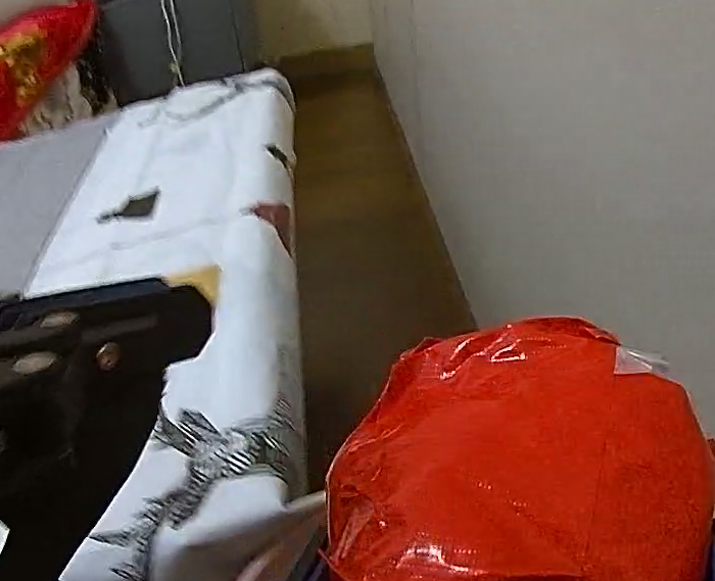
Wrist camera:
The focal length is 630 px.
Taking pixel column 601, row 149 as the reference, how far behind it is pixel column 125, row 247 in depth?
8.5 inches more distance.
In this image, is pixel column 460, row 16 over 30 inches away from the camera?
no
What's the distance from my viewpoint to pixel column 319, row 511?
Pixel column 319, row 511 sits about 12.0 inches away.
What depth does the camera see pixel column 148, row 48 at?
Depth: 53.1 inches.
